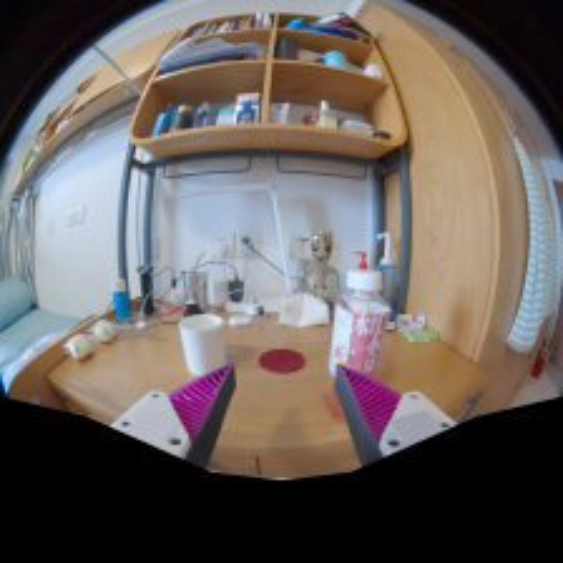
* **how much farther the table at x=272, y=423 is than the bottle at x=365, y=322 (centimeters):** 3.8
* **the red disc at x=282, y=360 depth estimate (centimeters):** 39.2
* **front-most of pixel x=325, y=436, the cup at x=202, y=343:** pixel x=325, y=436
* **camera range to pixel x=461, y=224 (centimeters):** 35.3
